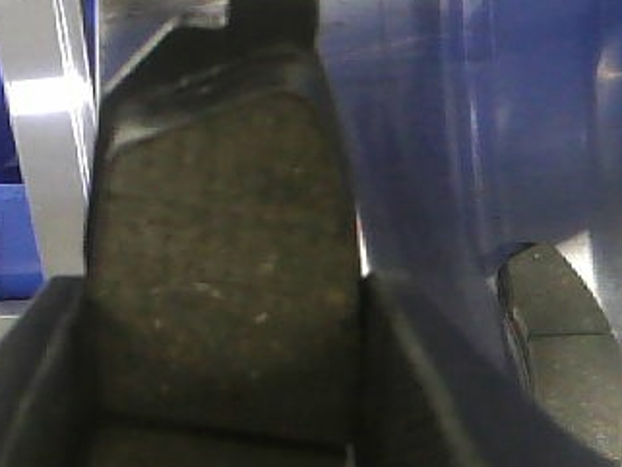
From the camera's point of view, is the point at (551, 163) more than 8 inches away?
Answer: Yes.
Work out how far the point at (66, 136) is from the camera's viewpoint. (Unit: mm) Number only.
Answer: 713
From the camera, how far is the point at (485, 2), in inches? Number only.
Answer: 22.7
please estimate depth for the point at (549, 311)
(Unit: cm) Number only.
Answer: 40.3
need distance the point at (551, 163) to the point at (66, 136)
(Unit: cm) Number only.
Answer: 38.5
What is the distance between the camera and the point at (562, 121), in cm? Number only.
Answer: 50.0
